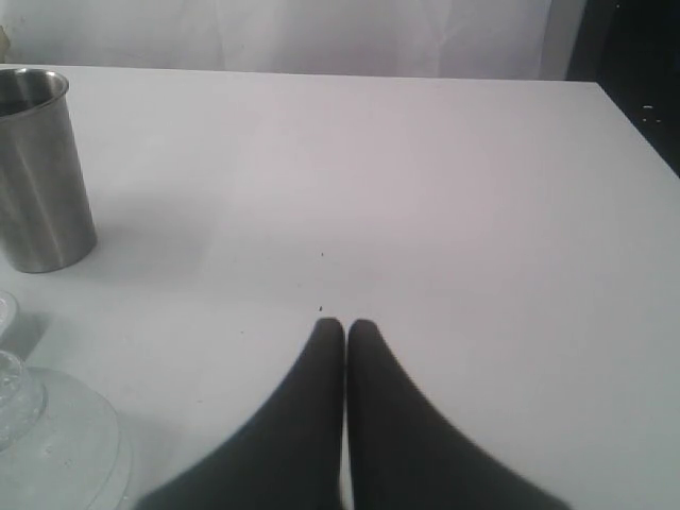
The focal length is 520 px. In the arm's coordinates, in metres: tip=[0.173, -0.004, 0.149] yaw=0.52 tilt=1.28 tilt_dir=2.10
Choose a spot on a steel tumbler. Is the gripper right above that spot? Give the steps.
Steel tumbler: at (37, 170)
Spot straight below the gripper: below the image
Gap right in the image ≈ -0.188 m
Gap up in the image ≈ 0.210 m
Image right, in the arm's axes = (cos(yaw), sin(yaw)) = (cos(0.52), sin(0.52)) = (0.868, 0.497)
Image up, in the arm's axes = (-sin(yaw), cos(yaw)) = (-0.497, 0.868)
Move = gap right × image right + gap up × image up = -0.188 × (0.868, 0.497) + 0.210 × (-0.497, 0.868) = (-0.268, 0.089) m
Goal = tip + move = (0.173, -0.004) + (-0.268, 0.089) = (-0.095, 0.085) m
Distance to move = √((-0.268)² + 0.089²) = 0.282 m
Lined up (within 0.02 m)? 0.282 ≥ 0.02, so no
